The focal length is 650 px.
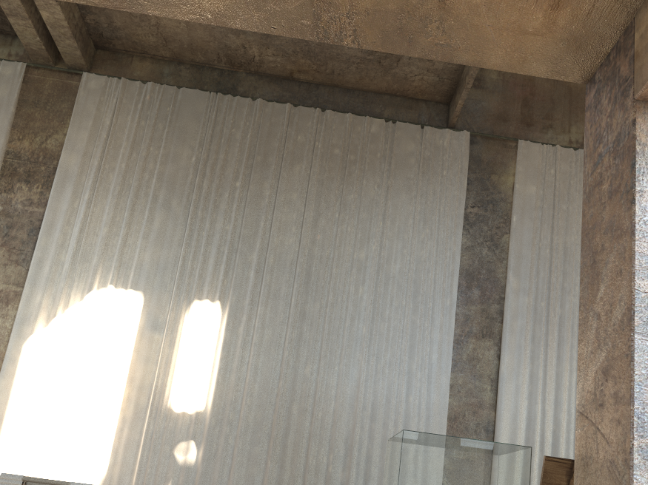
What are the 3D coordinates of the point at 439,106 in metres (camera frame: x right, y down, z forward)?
(2.36, -2.75, 13.77)

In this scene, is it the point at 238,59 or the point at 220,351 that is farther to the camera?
the point at 238,59

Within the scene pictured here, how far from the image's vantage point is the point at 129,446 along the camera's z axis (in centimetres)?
1064

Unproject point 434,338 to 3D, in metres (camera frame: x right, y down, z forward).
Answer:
(2.00, 1.73, 11.66)

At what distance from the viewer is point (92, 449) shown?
1059cm

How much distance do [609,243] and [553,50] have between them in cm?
129

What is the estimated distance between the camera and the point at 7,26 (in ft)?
44.5

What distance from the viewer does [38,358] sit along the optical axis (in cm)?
1121

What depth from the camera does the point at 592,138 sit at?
4002mm

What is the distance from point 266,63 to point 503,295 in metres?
6.47

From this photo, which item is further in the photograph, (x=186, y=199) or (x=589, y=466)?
(x=186, y=199)

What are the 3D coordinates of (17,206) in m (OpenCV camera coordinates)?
(-5.67, -0.64, 12.41)

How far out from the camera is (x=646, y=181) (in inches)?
132

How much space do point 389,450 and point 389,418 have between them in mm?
26817

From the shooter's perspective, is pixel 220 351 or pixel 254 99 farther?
pixel 254 99

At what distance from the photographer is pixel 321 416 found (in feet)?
36.1

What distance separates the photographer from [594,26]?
385cm

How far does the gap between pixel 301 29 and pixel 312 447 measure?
8106 millimetres

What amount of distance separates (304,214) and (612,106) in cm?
888

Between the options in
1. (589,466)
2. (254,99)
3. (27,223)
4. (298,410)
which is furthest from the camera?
(254,99)

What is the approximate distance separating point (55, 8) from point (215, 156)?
3.57 metres

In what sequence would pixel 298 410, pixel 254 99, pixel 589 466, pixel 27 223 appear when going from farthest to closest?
pixel 254 99 → pixel 27 223 → pixel 298 410 → pixel 589 466

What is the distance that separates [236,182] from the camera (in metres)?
12.7
